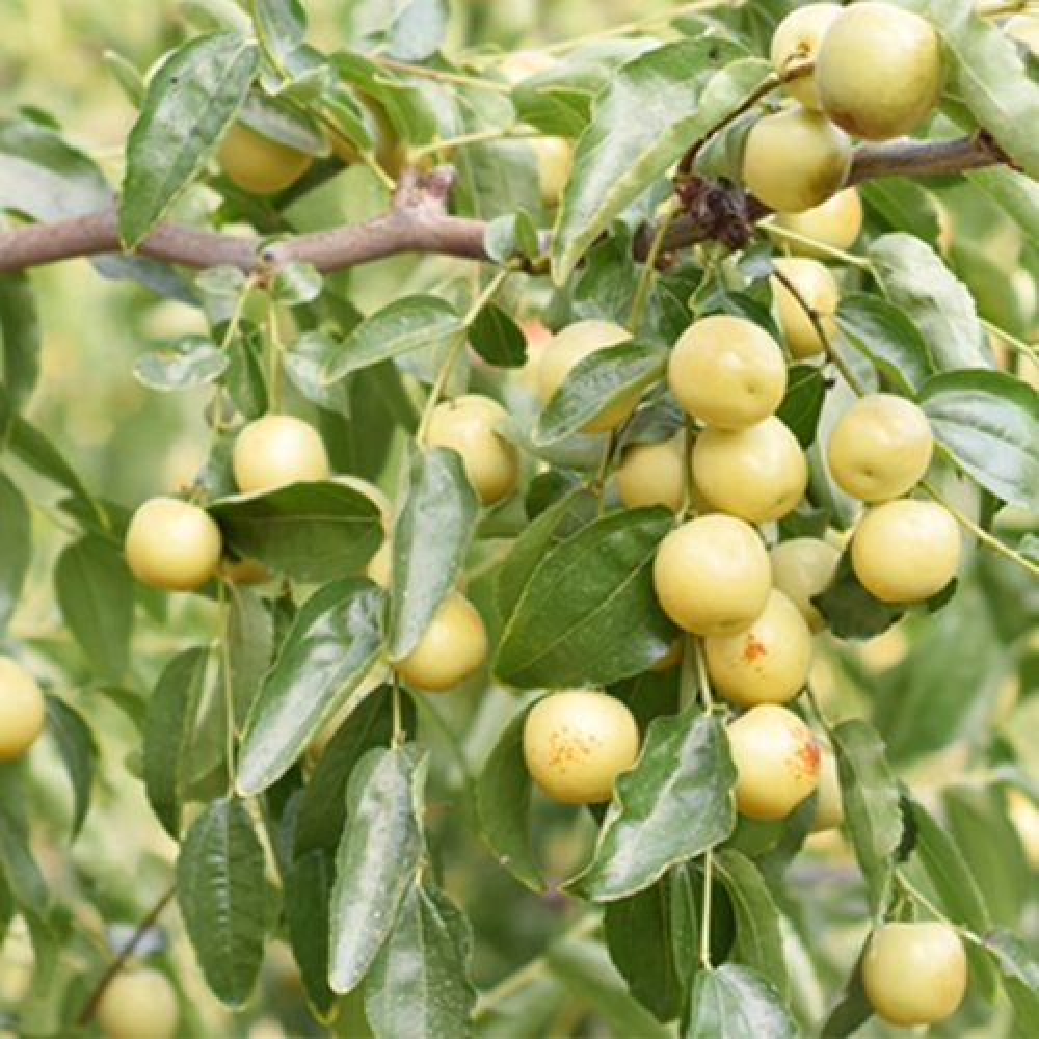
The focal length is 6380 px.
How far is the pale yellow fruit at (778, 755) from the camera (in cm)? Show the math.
Edge pixels: (772, 705), (772, 819)
Real span ≈ 2.4 cm
Span in the image = 819 − 705 = 114 px
Distance from the camera = focal length × real span ÷ span in the image = 6380 × 2.4 ÷ 114 = 134.3 cm
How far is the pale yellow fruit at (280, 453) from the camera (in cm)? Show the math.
Edge pixels: (231, 455), (327, 455)
Real span ≈ 2.1 cm
Span in the image = 327 − 231 = 96 px
Distance from the camera = focal length × real span ÷ span in the image = 6380 × 2.1 ÷ 96 = 139.6 cm
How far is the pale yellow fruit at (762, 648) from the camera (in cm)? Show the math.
Edge pixels: (715, 691), (807, 622)
Real span ≈ 2.4 cm
Span in the image = √((807 − 715)² + (691 − 622)²) = 115 px
Distance from the camera = focal length × real span ÷ span in the image = 6380 × 2.4 ÷ 115 = 133.1 cm
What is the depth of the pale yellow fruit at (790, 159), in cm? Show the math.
Edge pixels: (742, 157), (851, 157)
Real span ≈ 2.2 cm
Span in the image = 851 − 742 = 109 px
Distance from the camera = focal length × real span ÷ span in the image = 6380 × 2.2 ÷ 109 = 128.8 cm
